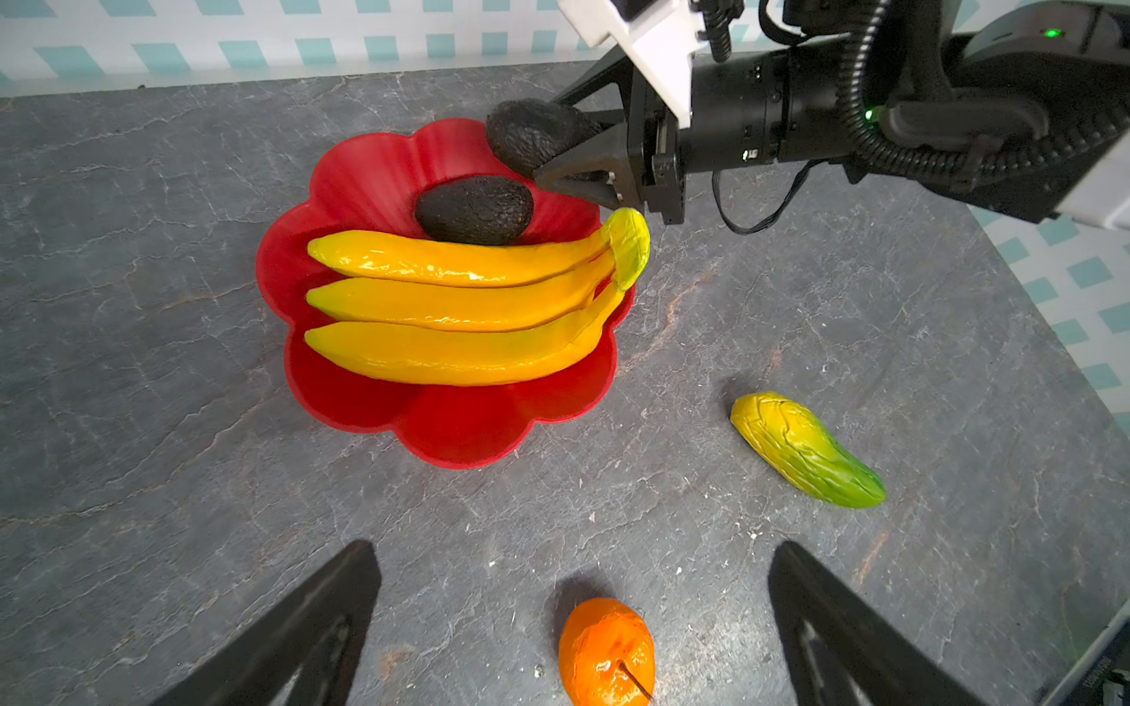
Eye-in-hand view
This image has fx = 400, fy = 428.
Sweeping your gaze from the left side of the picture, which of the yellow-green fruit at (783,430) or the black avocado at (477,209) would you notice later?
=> The yellow-green fruit.
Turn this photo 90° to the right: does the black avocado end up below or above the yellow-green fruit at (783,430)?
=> Above.
